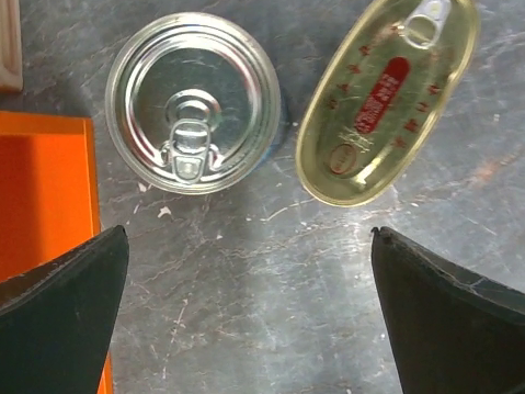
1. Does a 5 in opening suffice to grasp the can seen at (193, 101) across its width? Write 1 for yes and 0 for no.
1
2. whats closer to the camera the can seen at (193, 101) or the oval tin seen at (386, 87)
can
